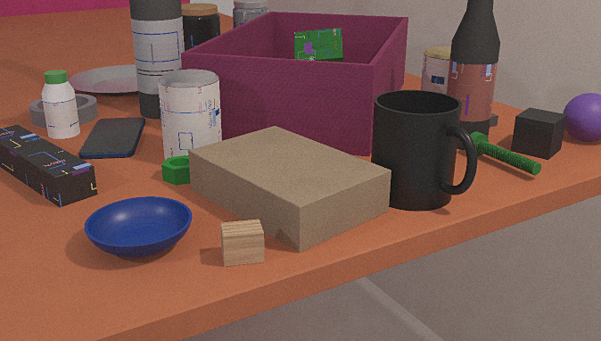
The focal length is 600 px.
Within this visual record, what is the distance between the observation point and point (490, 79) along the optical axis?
0.77 meters

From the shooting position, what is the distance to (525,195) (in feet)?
2.23

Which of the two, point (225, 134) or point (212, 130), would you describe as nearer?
point (212, 130)

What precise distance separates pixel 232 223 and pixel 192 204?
0.12 m

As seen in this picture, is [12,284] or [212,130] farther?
[212,130]

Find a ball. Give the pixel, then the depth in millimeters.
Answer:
(589, 117), 796 millimeters

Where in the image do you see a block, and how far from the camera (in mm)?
(242,242), 531 mm

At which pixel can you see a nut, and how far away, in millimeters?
[177,170], 689 millimeters

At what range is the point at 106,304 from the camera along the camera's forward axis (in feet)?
1.59

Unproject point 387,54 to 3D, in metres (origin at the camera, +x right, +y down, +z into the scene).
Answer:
(0.122, -0.164, 0.843)

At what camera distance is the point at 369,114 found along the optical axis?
2.486 ft

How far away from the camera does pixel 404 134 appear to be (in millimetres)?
610

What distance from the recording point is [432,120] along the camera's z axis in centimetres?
60.0

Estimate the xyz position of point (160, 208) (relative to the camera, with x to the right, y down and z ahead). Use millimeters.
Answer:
(-142, 38, 605)

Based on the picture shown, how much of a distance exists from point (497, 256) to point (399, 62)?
2.087 feet

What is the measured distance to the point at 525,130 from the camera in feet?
2.56

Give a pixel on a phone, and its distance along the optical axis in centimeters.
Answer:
[113, 138], 81.3 centimeters

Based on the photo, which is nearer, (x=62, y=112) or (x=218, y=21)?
(x=62, y=112)

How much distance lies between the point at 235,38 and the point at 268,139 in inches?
12.74

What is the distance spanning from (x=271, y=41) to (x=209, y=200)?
0.56 meters

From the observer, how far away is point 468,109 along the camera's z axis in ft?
2.56
